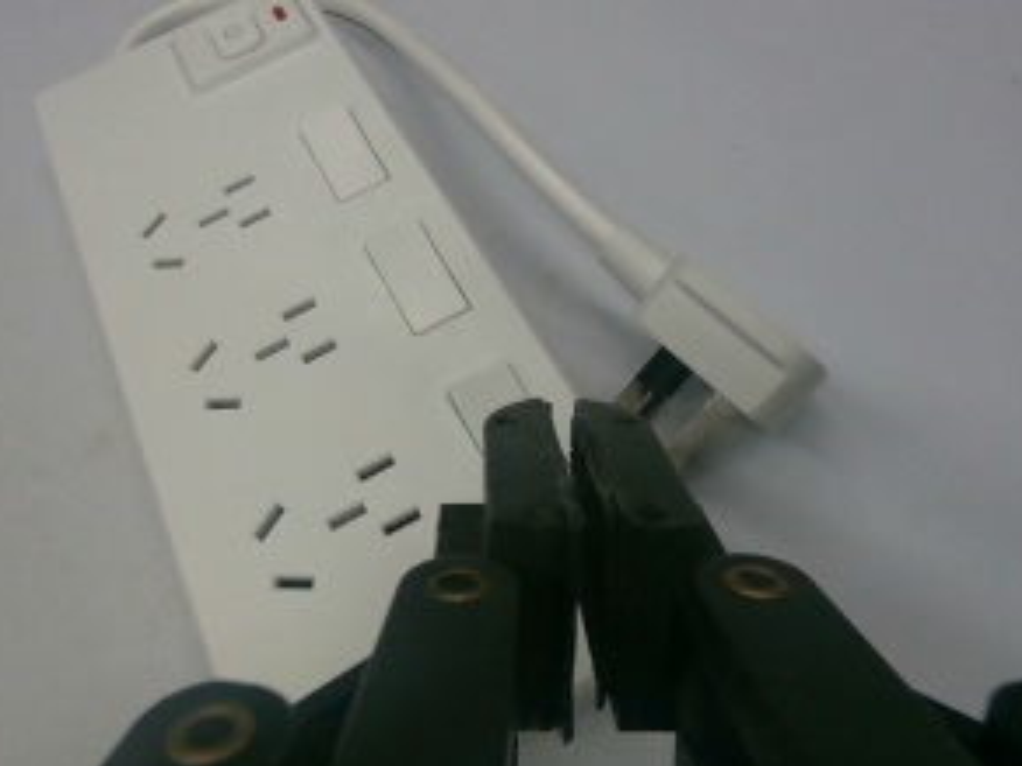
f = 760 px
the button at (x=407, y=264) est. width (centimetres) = 1.4
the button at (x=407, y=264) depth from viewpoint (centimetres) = 17.0
